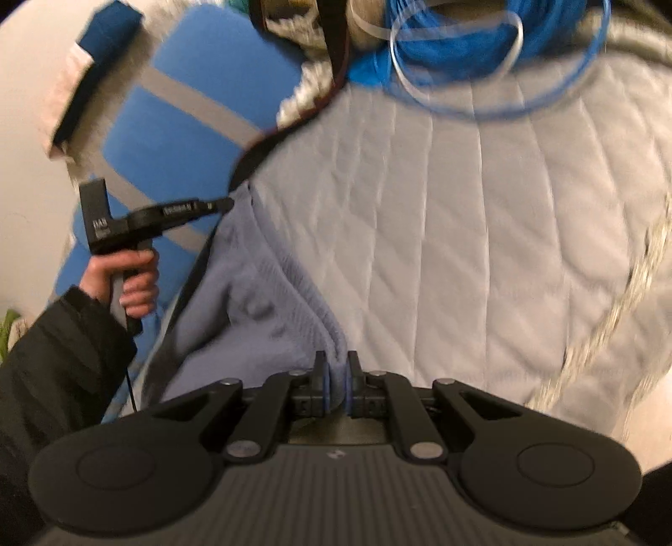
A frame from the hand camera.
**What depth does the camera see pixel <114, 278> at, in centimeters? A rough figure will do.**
29

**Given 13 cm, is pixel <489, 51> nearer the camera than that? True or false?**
False.

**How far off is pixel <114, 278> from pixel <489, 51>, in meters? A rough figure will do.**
0.44

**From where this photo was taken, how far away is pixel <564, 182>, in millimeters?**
139

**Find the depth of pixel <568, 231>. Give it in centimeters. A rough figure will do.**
13

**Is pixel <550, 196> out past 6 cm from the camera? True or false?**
True.

